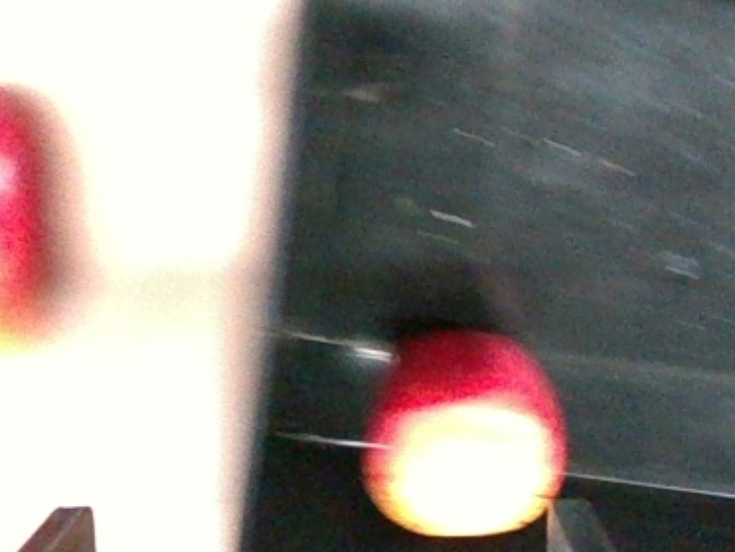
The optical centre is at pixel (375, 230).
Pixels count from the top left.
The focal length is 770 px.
### xyz of the apple relative to the camera, in cm, axes x right, y down, z forward.
(3.2, 7.3, 27.9)

